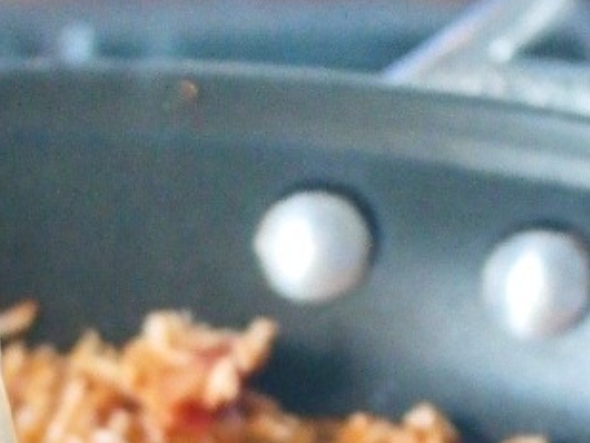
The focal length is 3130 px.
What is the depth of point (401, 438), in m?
0.510
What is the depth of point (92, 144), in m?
0.519
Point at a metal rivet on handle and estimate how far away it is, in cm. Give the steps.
Pixel: (314, 247)
Edge pixels: (258, 262), (371, 228)
Apparent size = sqrt((371 - 258)^2 + (262 - 228)^2) = 118 px
True size: about 1.9 cm
Distance = focal length * true size / apparent size = 3130 * 1.9 / 118 = 50.4 cm
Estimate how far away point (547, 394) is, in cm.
50.7
